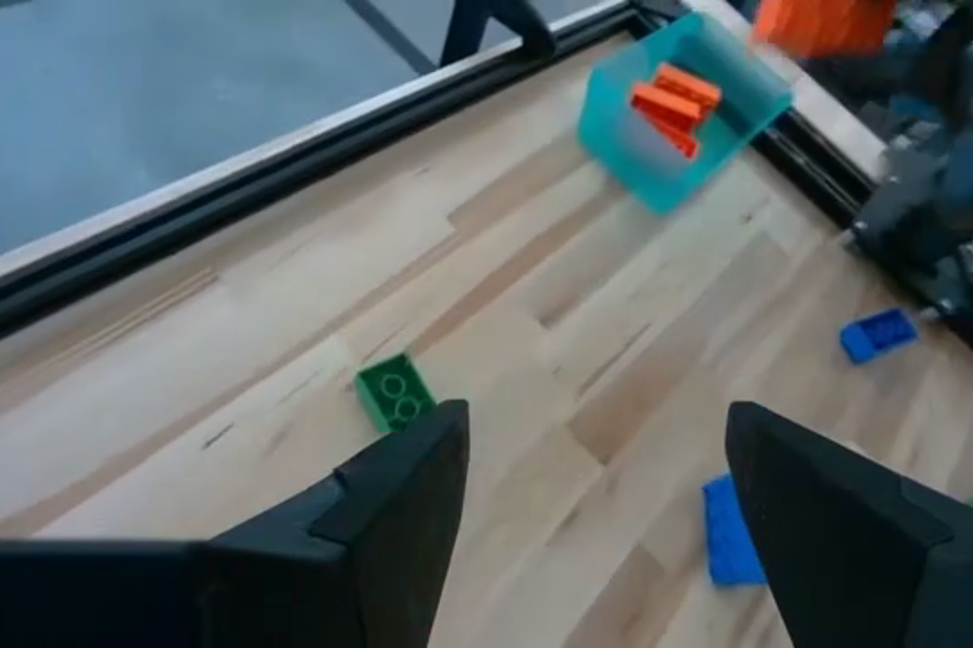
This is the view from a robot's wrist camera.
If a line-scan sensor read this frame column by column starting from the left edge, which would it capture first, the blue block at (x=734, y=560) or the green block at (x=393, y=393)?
the green block
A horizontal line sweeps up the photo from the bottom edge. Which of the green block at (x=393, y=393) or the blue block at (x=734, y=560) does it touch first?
the blue block
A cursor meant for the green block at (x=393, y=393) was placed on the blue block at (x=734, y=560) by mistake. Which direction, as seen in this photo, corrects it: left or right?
left
